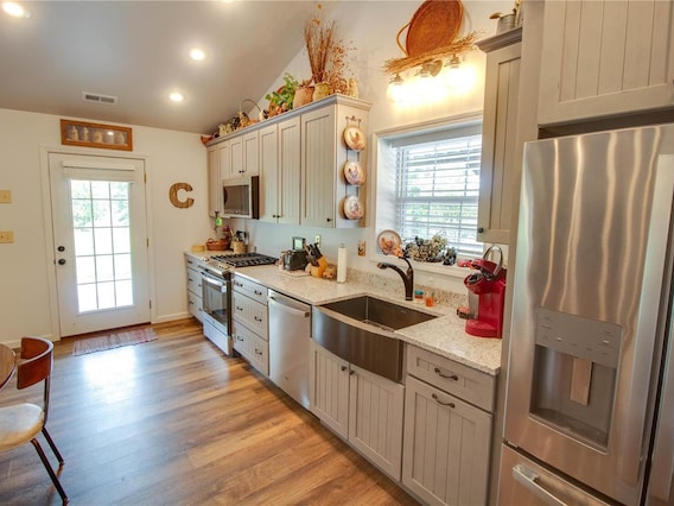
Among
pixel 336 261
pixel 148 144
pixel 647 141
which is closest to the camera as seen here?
pixel 647 141

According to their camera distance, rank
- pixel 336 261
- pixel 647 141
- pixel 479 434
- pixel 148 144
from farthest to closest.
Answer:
1. pixel 148 144
2. pixel 336 261
3. pixel 479 434
4. pixel 647 141

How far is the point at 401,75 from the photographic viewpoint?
2.60 metres

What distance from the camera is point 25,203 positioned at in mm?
3750

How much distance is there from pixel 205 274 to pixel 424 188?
262cm

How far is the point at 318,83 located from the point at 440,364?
2.32m

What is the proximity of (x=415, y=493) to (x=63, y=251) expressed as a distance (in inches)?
166

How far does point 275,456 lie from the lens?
2.29 m

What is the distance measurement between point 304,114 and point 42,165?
2.94m

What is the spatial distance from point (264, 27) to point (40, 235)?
10.4ft

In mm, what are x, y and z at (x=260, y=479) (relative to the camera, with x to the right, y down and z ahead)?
(-442, 1300, 2097)

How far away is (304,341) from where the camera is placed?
2.60 m

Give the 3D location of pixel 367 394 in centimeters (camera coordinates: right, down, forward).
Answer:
(17, 82, 211)

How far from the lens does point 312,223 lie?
10.1ft

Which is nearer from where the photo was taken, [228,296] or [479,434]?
[479,434]

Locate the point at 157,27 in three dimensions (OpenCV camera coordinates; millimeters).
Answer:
(-1509, -1885, 3039)

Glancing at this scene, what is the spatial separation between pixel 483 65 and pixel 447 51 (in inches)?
9.5

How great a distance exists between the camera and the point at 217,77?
12.3ft

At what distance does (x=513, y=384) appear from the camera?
4.41 feet

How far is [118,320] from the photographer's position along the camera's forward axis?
4427mm

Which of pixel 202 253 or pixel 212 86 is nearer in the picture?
pixel 212 86

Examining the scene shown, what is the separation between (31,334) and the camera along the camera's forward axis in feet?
12.8

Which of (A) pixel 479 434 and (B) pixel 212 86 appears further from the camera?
(B) pixel 212 86
